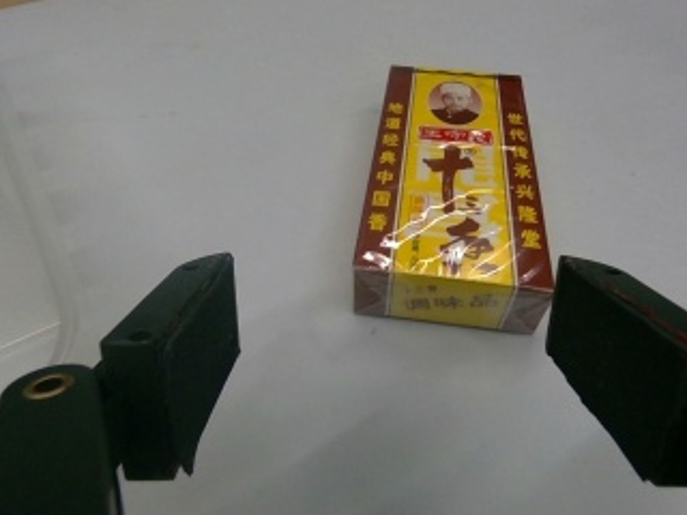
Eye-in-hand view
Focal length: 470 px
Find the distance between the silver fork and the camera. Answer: I don't see the silver fork anywhere in the frame.
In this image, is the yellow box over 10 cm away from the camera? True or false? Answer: true
